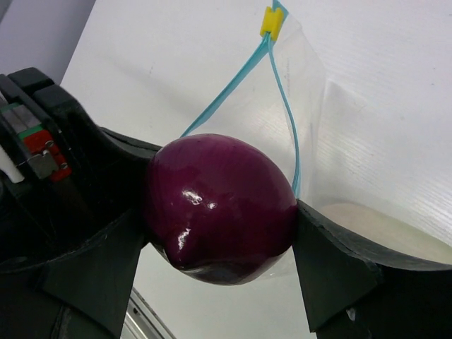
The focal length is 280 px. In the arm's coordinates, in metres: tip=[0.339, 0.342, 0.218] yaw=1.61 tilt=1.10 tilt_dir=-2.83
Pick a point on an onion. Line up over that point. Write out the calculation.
Onion: pixel (219, 201)
Going straight down, the gripper lands at: (217, 207)
Error right in the image ≈ 0.021 m
Error up in the image ≈ 0.001 m
Image right, in the arm's axes = (cos(yaw), sin(yaw)) = (cos(1.61), sin(1.61)) = (-0.039, 0.999)
Image up, in the arm's axes = (-sin(yaw), cos(yaw)) = (-0.999, -0.039)
Move = error right * image right + error up * image up = 0.021 * (-0.039, 0.999) + 0.001 * (-0.999, -0.039) = (-0.002, 0.021) m
New position = tip + move = (0.339, 0.342) + (-0.002, 0.021) = (0.337, 0.363) m
Length of the move = sqrt((-0.002)^2 + 0.021^2) = 0.021 m
Already lined up (within 0.02 m)? 0.021 >= 0.02, so no
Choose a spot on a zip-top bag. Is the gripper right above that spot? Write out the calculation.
Zip-top bag: pixel (305, 106)
Going straight down, the gripper lands at: (217, 207)
Error right in the image ≈ 0.012 m
Error up in the image ≈ 0.117 m
Image right, in the arm's axes = (cos(yaw), sin(yaw)) = (cos(1.61), sin(1.61)) = (-0.039, 0.999)
Image up, in the arm's axes = (-sin(yaw), cos(yaw)) = (-0.999, -0.039)
Move = error right * image right + error up * image up = 0.012 * (-0.039, 0.999) + 0.117 * (-0.999, -0.039) = (-0.117, 0.007) m
New position = tip + move = (0.339, 0.342) + (-0.117, 0.007) = (0.222, 0.349) m
Length of the move = sqrt((-0.117)^2 + 0.007^2) = 0.117 m
Lined up (within 0.02 m)? 0.117 >= 0.02, so no
